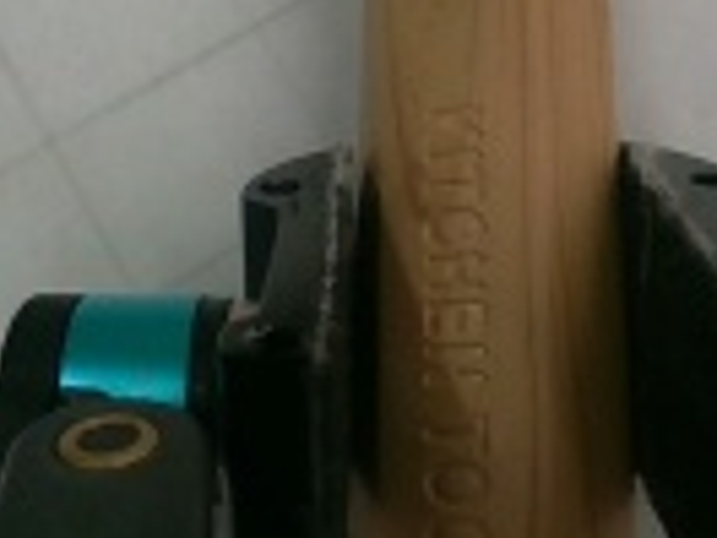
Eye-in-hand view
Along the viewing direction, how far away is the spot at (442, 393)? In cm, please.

8.3

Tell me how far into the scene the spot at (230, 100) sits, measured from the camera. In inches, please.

4.6

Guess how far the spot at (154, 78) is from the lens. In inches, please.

4.6

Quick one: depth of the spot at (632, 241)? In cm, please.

8.8

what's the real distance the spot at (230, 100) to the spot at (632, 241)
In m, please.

0.046

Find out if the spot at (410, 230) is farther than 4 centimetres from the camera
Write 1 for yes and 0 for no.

1

